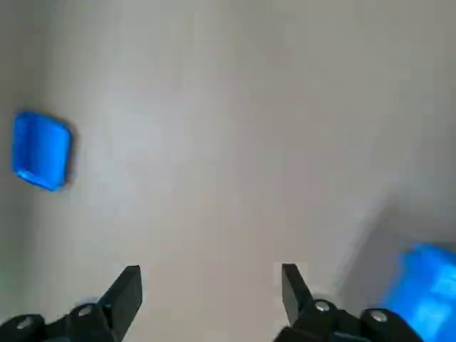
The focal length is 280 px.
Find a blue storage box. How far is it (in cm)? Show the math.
Location: (41, 139)
Edges: (34, 184), (45, 116)
Apparent size = √((45 − 34)² + (184 − 116)²) = 69 px
Physical size ≈ 10.6 cm
Distance from the camera = focal length × physical size / apparent size = 280 × 10.6 / 69 = 43.0 cm
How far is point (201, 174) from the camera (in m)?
0.37
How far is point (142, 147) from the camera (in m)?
0.38
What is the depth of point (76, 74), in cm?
37.8
